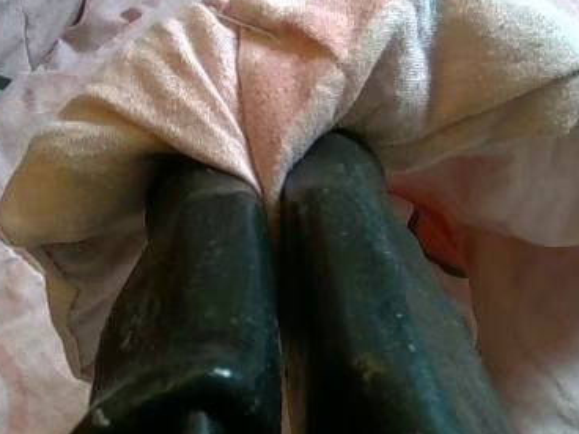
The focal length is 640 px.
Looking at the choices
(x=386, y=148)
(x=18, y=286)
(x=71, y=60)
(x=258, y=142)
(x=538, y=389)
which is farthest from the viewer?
(x=71, y=60)

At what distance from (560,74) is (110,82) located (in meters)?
0.067

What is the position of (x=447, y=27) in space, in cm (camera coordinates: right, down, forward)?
(2.3, -2.8, 9.4)

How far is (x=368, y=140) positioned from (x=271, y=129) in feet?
0.073

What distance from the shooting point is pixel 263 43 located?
0.089 metres

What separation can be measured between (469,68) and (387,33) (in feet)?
0.051

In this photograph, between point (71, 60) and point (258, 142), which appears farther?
point (71, 60)

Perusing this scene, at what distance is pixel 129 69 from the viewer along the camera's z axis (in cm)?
8.3

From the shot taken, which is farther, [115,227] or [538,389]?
[538,389]

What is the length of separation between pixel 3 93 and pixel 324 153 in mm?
360

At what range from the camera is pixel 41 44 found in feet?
1.336

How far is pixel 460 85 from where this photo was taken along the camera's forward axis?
3.77 inches

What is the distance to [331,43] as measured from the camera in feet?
0.279

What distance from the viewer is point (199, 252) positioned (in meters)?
0.063

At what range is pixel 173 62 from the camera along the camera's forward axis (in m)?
0.083

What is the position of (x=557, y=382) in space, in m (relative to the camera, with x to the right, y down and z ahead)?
(0.110, 0.068, 0.269)

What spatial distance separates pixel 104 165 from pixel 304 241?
3.0 centimetres

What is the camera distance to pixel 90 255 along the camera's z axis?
98mm

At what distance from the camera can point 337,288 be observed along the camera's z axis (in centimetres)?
6.1

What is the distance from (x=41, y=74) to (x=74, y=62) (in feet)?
0.077

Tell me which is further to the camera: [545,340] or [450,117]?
[545,340]

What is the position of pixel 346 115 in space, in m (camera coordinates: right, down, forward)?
(0.008, -0.015, 0.092)

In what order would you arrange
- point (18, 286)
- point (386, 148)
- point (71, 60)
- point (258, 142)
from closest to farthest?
point (258, 142) < point (386, 148) < point (18, 286) < point (71, 60)
